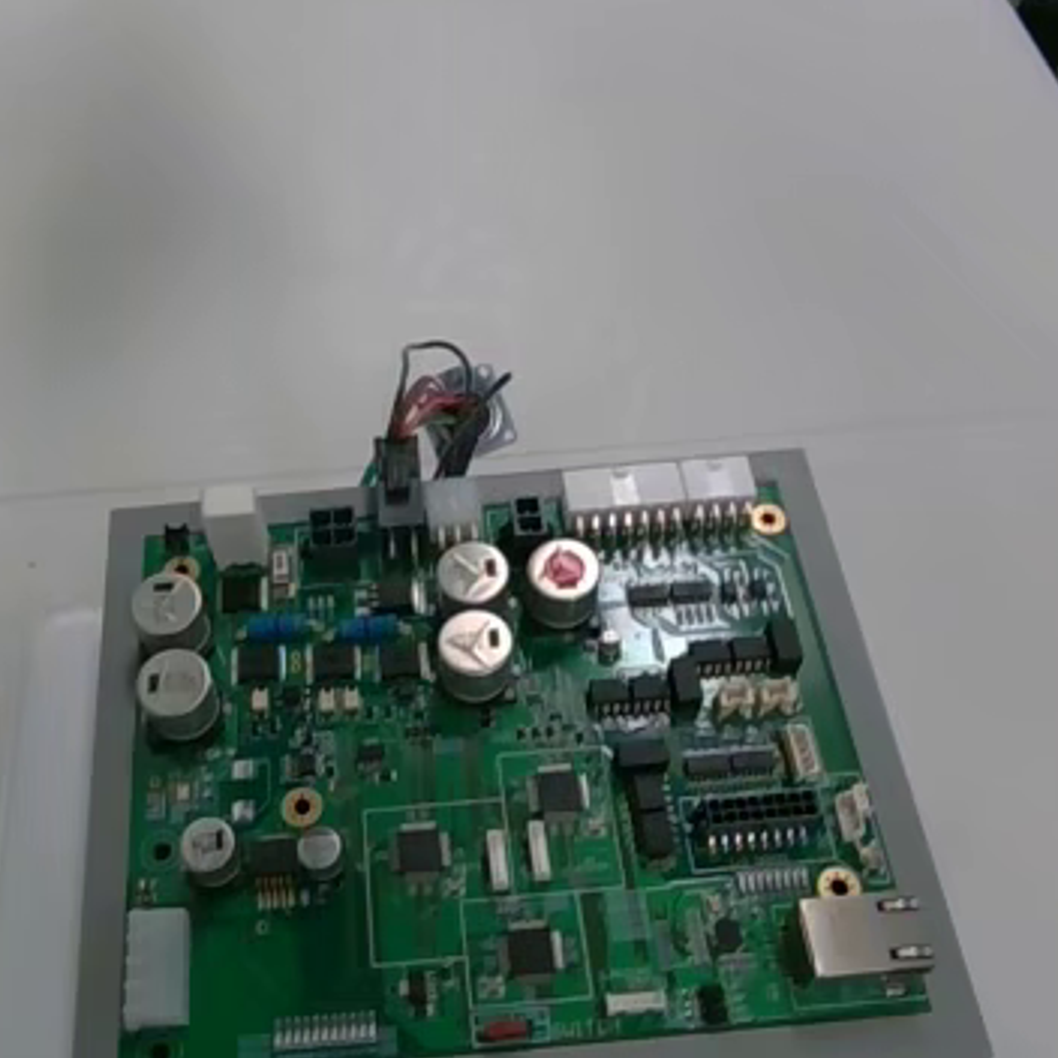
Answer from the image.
Quick check: width of the board?
Answer: Roughly 171 millimetres.
